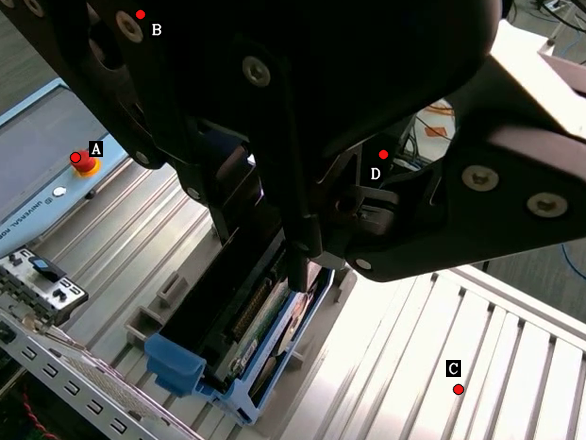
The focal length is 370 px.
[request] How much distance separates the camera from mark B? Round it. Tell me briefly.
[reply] Mark B has a depth from the camera of 3 inches.
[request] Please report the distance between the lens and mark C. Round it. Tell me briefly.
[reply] Along the camera's viewing axis, mark C is 17 inches out.
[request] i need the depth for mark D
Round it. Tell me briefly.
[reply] The camera is separated from mark D by 52 inches.
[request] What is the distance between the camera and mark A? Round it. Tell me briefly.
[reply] From where the picture was taken, mark A is about 20 inches away.
